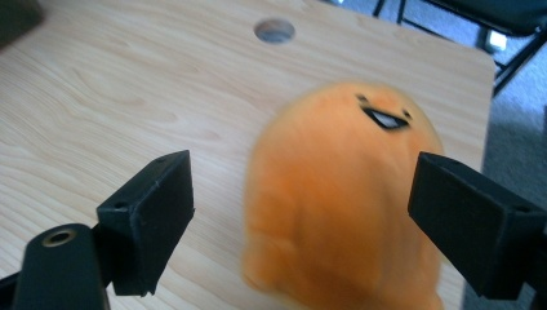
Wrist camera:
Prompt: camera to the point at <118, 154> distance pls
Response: 25.1 cm.

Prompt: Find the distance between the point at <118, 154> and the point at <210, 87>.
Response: 11.1 cm.

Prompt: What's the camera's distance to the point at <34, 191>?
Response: 23.2 cm.

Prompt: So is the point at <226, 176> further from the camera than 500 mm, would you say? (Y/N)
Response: N.

